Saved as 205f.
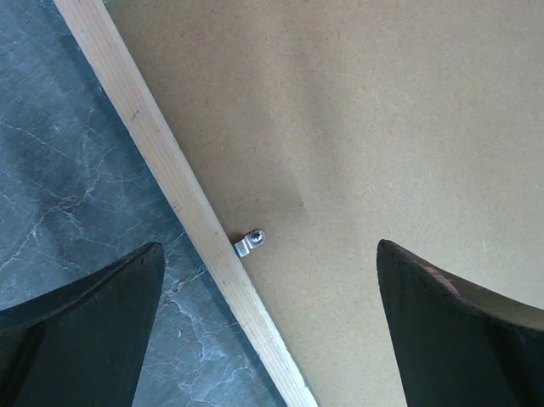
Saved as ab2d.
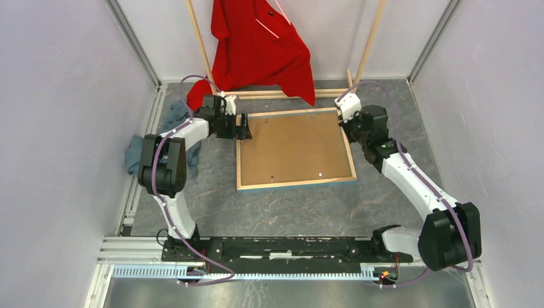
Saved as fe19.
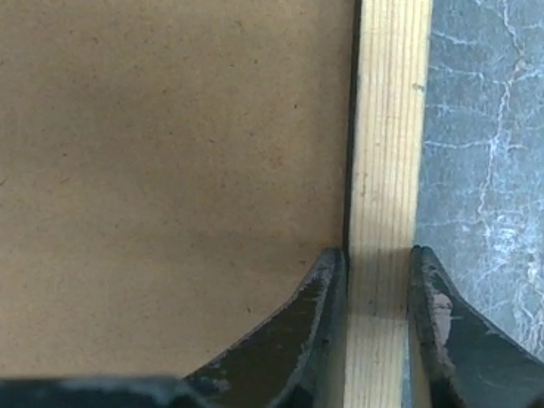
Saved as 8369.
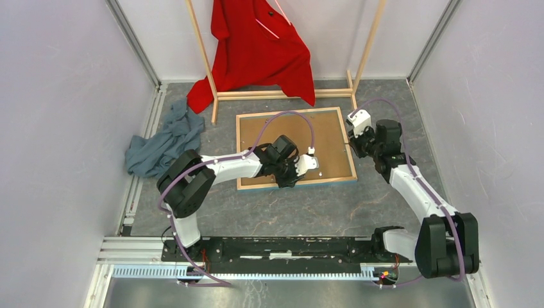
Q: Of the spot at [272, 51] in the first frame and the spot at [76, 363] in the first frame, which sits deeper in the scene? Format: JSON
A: {"value": "spot at [272, 51] in the first frame"}
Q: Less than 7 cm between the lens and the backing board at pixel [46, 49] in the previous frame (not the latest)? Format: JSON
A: {"value": false}
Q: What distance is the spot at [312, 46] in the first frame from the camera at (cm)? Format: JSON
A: {"value_cm": 17.4}
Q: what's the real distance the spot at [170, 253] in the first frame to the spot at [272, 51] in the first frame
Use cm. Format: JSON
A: {"value_cm": 10.5}
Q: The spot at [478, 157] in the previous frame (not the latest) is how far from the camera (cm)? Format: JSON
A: {"value_cm": 15.0}
